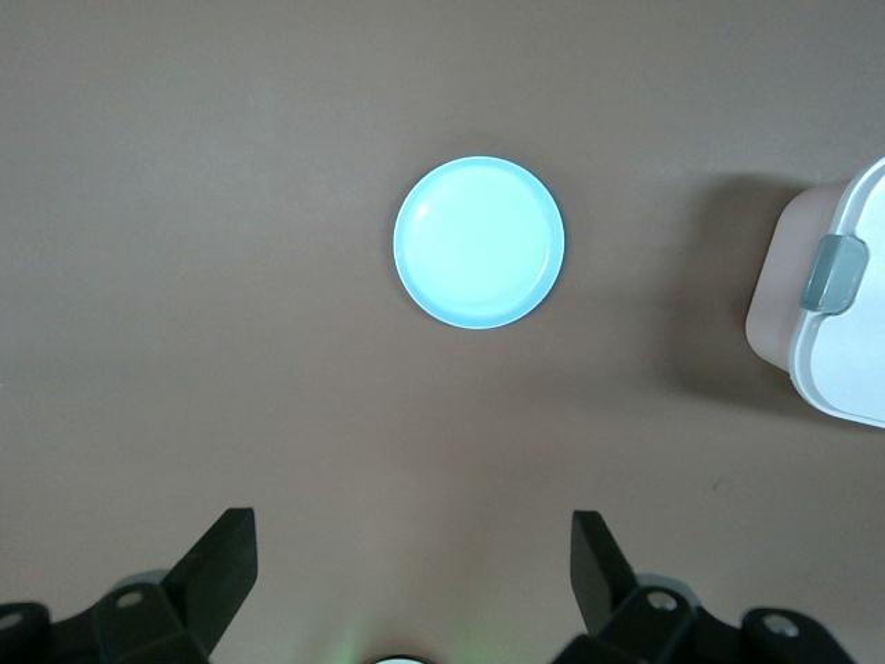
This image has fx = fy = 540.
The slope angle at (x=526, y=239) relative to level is 4°.
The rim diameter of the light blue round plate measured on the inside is 0.168 metres.
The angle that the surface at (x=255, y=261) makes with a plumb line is 90°.
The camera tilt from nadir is 11°.
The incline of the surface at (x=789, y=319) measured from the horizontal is 74°.
